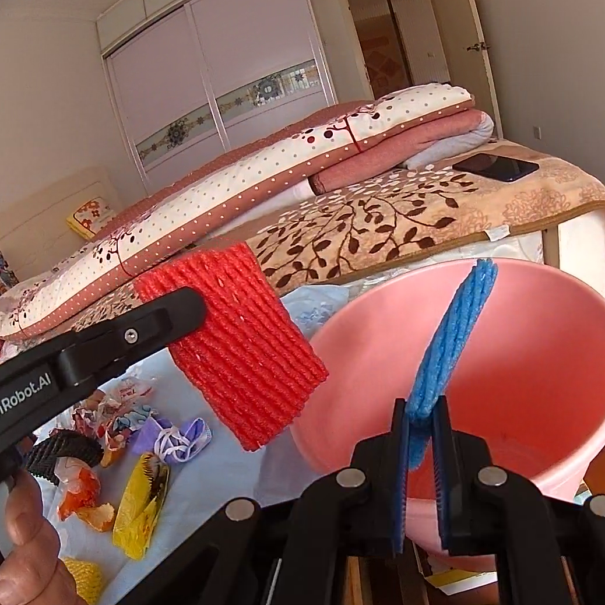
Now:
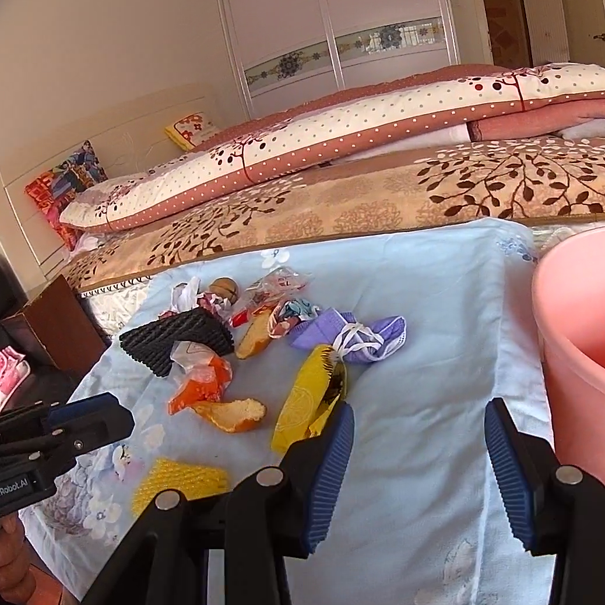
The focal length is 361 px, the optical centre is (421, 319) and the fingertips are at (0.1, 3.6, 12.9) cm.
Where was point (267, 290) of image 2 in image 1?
[111, 404]
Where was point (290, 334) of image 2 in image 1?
[128, 443]
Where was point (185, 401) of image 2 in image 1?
[69, 508]
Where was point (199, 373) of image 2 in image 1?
[71, 486]
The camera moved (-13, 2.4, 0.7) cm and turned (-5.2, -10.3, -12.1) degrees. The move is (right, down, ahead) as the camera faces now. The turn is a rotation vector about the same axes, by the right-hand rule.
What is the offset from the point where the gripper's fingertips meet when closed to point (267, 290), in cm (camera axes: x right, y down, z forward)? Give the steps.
Same point in image 1: (111, 404)
Lens distortion: too large to triangulate
Depth by eye ≈ 30.3 cm
Right of the camera ≈ -13.9 cm
Down from the camera ≈ -2.6 cm
From the fingertips = (right, down, depth) − fingertips = (-13.9, -2.6, 30.3) − (0.1, 3.6, 12.9) = (-14.0, -6.2, 17.4) cm
Between the fingers? no
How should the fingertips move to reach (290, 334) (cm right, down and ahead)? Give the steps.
Same point in image 1: (128, 443)
Lens distortion: too large to triangulate
Depth by eye ≈ 28.2 cm
Right of the camera ≈ -10.7 cm
Down from the camera ≈ 1.2 cm
From the fingertips = (right, down, depth) − fingertips = (-10.7, 1.2, 28.2) − (0.1, 3.6, 12.9) = (-10.8, -2.4, 15.3) cm
Between the fingers? no
